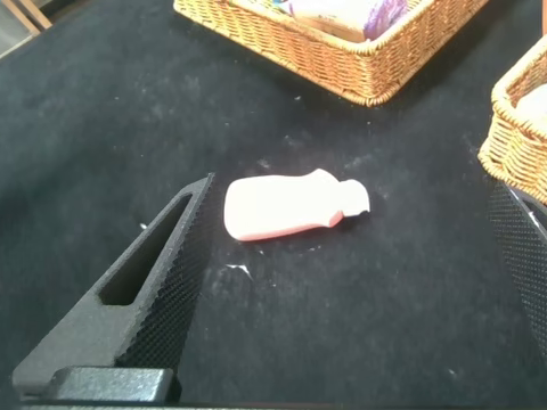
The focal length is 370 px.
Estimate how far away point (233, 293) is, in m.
0.295
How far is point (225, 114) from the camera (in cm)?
40.5
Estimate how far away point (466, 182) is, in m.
0.299
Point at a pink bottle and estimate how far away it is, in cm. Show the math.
Pixel: (279, 205)
Endpoints: (292, 176), (299, 232)
Apparent size = √((299 − 292)² + (232 − 176)²) = 56 px
True size ≈ 4.8 cm
Depth = focal length × true size / apparent size = 370 × 4.8 / 56 = 31.7 cm
